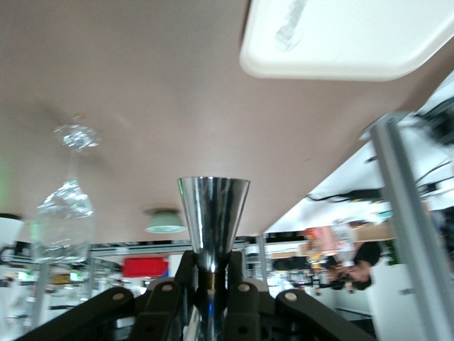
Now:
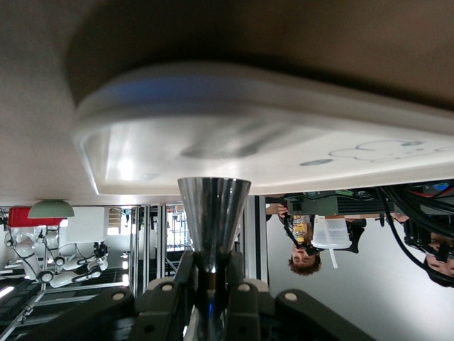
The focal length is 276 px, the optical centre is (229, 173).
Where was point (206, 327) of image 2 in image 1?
moved
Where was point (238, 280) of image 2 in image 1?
on the gripper
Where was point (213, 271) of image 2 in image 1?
moved
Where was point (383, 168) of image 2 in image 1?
out of view
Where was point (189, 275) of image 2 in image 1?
on the gripper
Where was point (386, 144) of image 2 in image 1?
out of view
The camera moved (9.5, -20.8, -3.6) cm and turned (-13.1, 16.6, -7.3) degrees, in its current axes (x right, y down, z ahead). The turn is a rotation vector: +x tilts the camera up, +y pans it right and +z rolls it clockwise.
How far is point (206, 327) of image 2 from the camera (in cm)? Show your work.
Same point in image 1: it moved, so can't triangulate
Depth ≈ 13.2 cm
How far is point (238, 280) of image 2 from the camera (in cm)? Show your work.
Same point in image 1: it moves with the camera, so can't triangulate
Depth ≈ 12.6 cm
